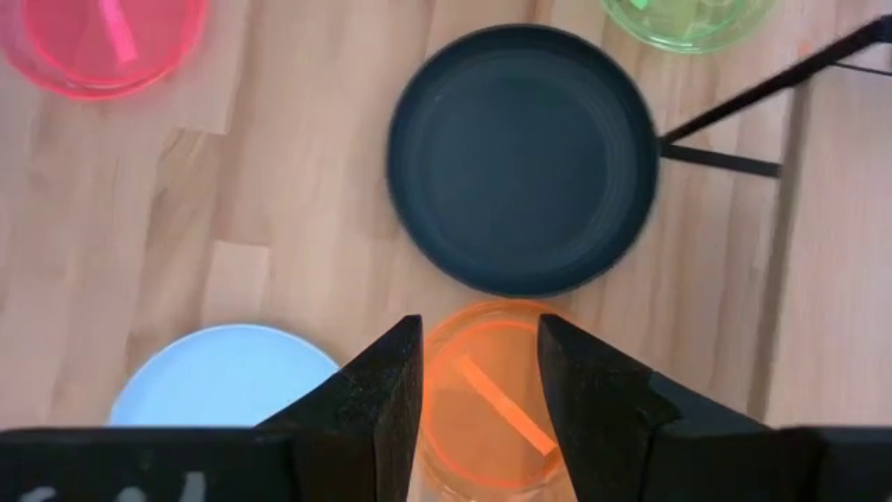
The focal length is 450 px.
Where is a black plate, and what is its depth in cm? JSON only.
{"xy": [524, 148], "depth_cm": 34.2}
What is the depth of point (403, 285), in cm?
34.2
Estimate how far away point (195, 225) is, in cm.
33.7
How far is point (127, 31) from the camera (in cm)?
33.9
